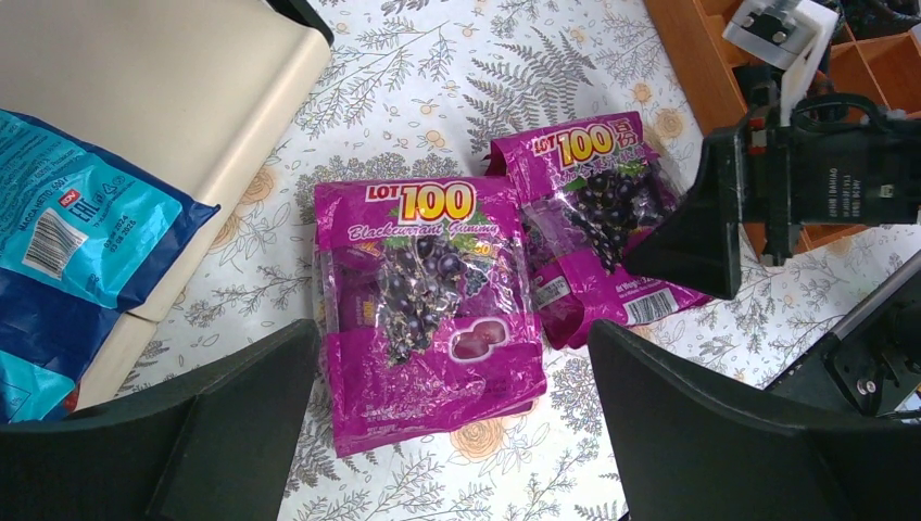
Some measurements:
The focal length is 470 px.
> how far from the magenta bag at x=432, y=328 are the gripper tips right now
about 130 mm
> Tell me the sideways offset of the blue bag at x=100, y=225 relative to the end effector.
left by 190 mm
